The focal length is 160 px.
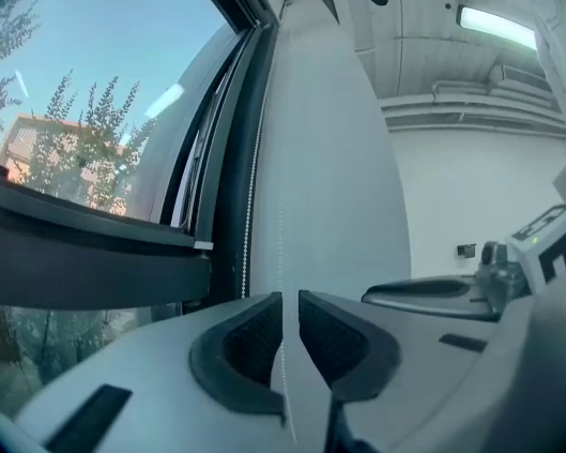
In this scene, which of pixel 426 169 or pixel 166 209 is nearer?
pixel 166 209

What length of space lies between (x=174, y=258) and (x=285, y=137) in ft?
0.871

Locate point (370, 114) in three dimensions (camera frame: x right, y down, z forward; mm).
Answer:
(141, -180, 205)

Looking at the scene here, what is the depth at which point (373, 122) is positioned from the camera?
20.2 centimetres

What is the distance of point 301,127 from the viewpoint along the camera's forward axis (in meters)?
0.261

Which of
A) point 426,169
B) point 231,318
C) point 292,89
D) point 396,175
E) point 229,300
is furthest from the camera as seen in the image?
point 426,169

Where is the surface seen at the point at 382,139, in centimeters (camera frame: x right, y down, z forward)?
(14.6, -12.5, 19.4)

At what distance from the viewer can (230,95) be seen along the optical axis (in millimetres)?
260

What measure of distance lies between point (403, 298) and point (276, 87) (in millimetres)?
455

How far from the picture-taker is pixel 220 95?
10.15 inches

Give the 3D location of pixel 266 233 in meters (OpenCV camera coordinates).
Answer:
(-0.025, 0.012, 0.256)

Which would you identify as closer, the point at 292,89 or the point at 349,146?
the point at 349,146

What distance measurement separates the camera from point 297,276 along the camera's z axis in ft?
0.736

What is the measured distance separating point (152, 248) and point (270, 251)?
0.525ft

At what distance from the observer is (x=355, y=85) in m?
0.222

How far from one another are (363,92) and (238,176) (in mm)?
270

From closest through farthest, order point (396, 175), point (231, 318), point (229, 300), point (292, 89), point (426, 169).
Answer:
point (231, 318) < point (396, 175) < point (229, 300) < point (292, 89) < point (426, 169)

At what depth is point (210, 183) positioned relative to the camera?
0.231 metres

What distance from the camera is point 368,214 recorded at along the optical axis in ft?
0.630

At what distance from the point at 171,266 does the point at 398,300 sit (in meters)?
0.246

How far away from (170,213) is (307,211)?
0.804 ft

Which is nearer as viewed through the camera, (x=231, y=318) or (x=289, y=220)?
(x=231, y=318)

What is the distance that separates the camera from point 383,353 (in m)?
0.044
